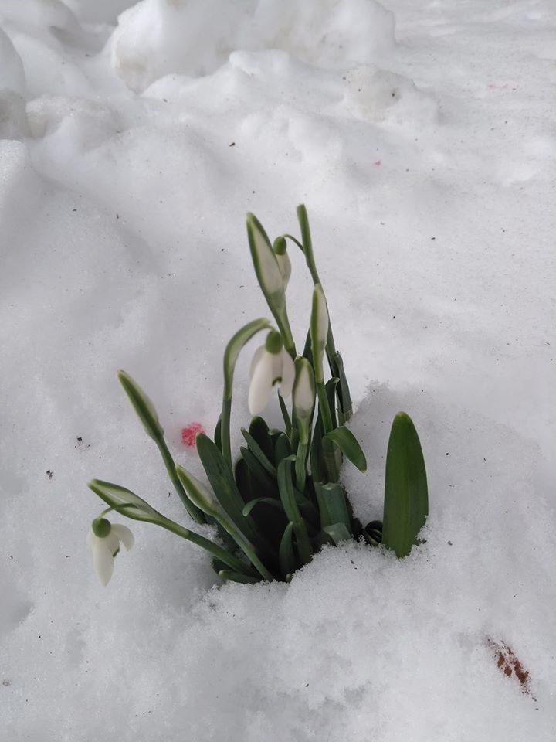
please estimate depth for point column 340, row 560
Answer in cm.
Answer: Approximately 37.8 centimetres.
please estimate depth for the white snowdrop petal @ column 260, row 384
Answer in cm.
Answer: Approximately 29.8 centimetres.
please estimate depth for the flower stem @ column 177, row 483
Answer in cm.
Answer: Approximately 35.0 centimetres.
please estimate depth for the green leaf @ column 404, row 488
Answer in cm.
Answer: Approximately 33.9 centimetres.
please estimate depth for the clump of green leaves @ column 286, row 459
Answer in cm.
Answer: Approximately 34.6 centimetres.
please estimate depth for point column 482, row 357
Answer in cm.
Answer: Approximately 44.8 centimetres.
